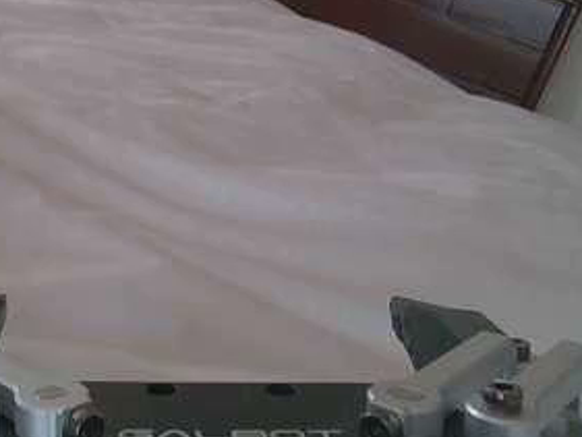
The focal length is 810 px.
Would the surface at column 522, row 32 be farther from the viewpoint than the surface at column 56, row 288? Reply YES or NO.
YES
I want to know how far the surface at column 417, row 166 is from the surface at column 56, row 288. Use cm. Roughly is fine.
about 47 cm
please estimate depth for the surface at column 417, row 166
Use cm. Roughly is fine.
about 75 cm
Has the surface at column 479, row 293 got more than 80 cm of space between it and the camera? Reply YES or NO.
NO
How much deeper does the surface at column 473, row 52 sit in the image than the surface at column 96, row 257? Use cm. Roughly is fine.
about 260 cm
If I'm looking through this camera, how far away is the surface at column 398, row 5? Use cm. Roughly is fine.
about 301 cm
